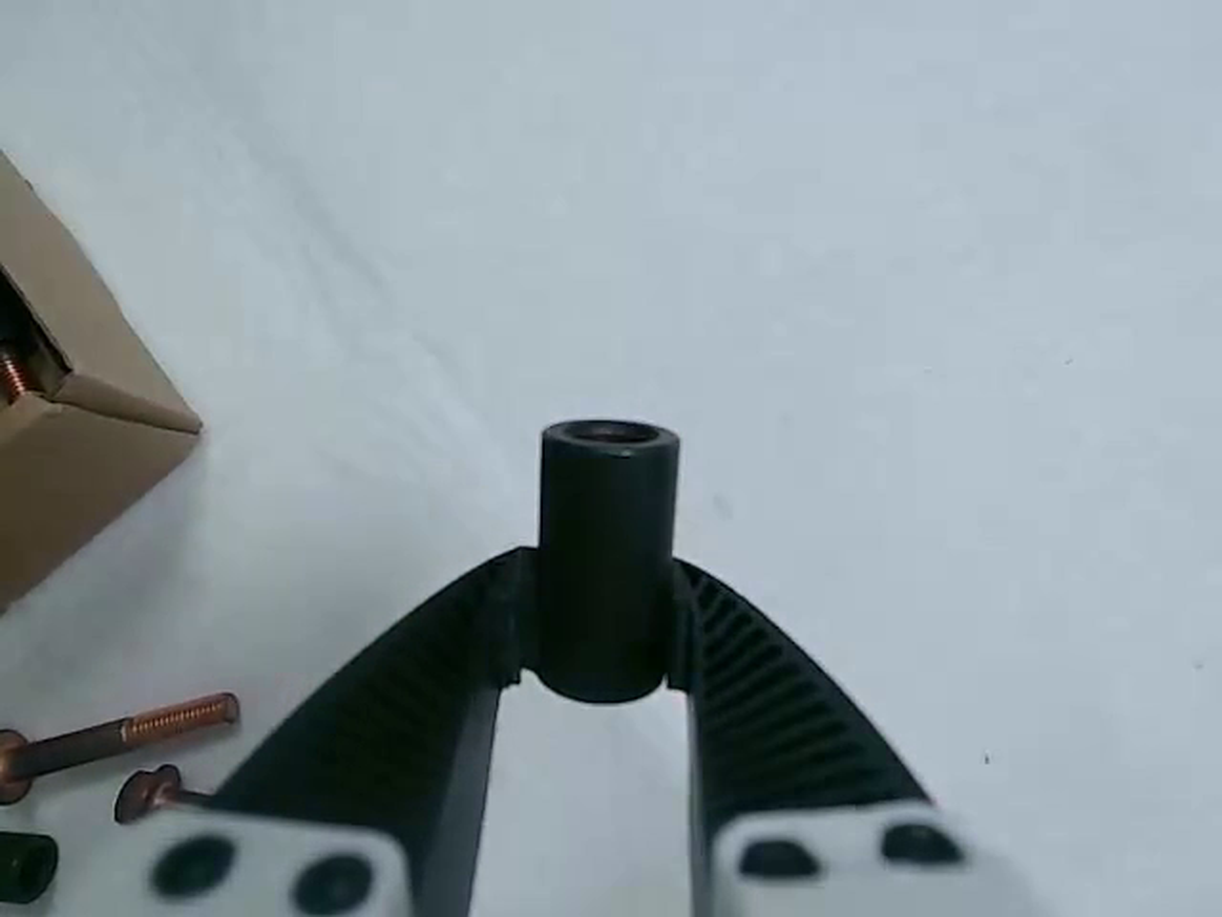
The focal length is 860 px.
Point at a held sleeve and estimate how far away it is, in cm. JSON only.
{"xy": [608, 528], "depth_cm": 12.3}
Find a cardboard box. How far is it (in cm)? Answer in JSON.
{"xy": [67, 470], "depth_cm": 22.5}
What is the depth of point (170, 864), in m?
0.073
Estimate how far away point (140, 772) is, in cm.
24.5
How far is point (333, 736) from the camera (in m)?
0.093
